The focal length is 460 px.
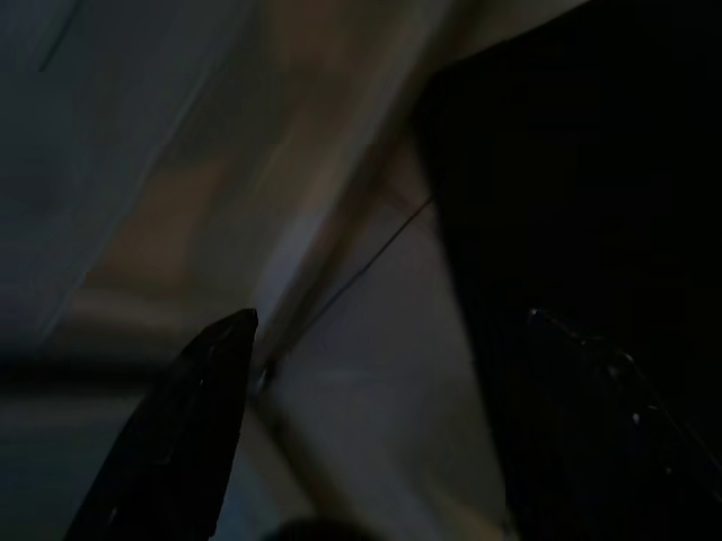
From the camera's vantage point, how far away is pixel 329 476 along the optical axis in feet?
1.49

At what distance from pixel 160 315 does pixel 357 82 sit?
0.28m

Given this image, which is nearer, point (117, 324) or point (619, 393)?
point (619, 393)

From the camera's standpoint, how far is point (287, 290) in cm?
45.8

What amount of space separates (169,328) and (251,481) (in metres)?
0.17

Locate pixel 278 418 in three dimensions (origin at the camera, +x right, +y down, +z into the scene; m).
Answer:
(-0.093, 0.161, 0.494)

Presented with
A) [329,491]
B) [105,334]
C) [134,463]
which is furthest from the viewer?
[329,491]

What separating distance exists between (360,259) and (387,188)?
85 millimetres

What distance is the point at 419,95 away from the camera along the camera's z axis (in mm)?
513

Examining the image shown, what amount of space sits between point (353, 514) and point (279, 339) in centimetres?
18.2

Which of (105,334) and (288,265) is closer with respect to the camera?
(105,334)

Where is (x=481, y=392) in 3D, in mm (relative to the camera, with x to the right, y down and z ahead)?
(105, 112, 416)

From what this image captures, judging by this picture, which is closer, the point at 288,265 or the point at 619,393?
the point at 619,393

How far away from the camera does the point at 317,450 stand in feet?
1.53

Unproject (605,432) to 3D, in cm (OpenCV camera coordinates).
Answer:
(4.0, 2.7, 7.7)

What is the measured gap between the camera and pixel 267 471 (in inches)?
17.62

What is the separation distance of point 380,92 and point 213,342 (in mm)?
418

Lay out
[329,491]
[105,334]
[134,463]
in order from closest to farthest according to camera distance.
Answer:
1. [134,463]
2. [105,334]
3. [329,491]

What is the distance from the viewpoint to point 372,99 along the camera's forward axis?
46.0 centimetres

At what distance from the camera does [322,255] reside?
0.48 m

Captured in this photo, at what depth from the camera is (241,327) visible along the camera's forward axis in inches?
3.97

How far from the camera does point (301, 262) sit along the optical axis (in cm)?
46.1

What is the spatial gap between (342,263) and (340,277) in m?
0.02
